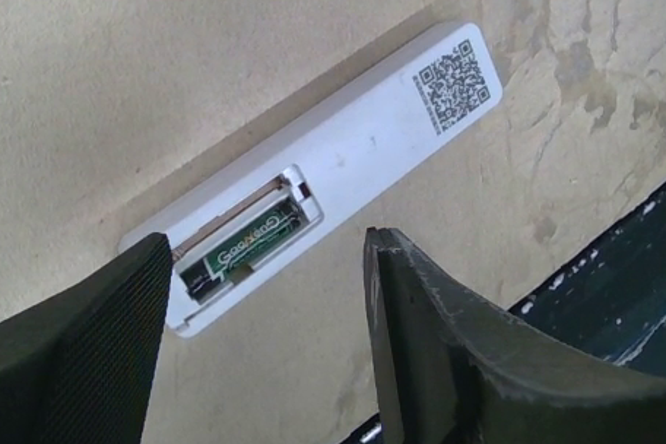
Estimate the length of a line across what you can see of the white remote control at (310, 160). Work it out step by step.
Physical span ≈ 3.8 cm
Endpoints: (286, 126), (351, 216)
Apparent span = sqrt((351 - 286)^2 + (216 - 126)^2) = 111 px
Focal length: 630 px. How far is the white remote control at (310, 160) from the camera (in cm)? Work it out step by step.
Depth = focal length * physical span / apparent span = 630 * 3.8 / 111 = 21.6 cm
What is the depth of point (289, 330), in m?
0.239
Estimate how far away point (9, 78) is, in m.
0.184
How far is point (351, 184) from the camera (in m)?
0.217
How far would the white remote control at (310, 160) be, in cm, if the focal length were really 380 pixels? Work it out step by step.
Depth = focal length * physical span / apparent span = 380 * 3.8 / 111 = 13.0 cm
